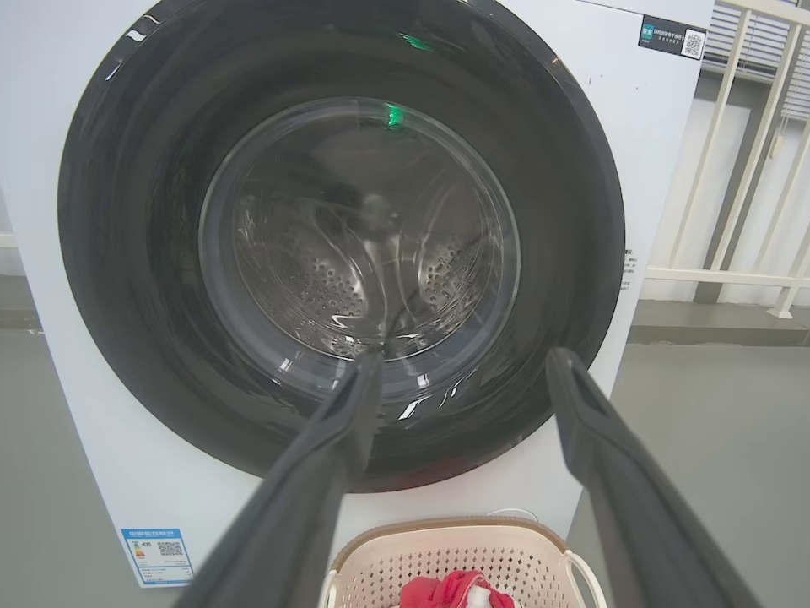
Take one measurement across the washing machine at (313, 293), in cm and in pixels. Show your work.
True size ≈ 59.7 cm
Opposite edges: (32, 293), (638, 293)
Size in the image = 638 - 32 = 606 px
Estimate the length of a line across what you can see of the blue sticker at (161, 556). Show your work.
True size ≈ 6.8 cm
Opposite edges: (132, 556), (188, 556)
Size in the image = 188 - 132 = 56 px
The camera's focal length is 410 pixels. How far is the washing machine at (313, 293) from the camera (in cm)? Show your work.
Distance = focal length * true size / size in the image = 410 * 59.7 / 606 = 40.4 cm
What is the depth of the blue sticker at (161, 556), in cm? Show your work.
Distance = focal length * true size / size in the image = 410 * 6.8 / 56 = 49.8 cm
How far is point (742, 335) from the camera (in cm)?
147.6
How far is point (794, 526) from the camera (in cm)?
72.4
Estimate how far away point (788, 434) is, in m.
0.984
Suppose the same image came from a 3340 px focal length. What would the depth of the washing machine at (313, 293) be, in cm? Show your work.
Distance = focal length * true size / size in the image = 3340 * 59.7 / 606 = 329.0 cm
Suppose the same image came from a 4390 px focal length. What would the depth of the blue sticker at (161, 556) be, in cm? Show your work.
Distance = focal length * true size / size in the image = 4390 * 6.8 / 56 = 533.1 cm
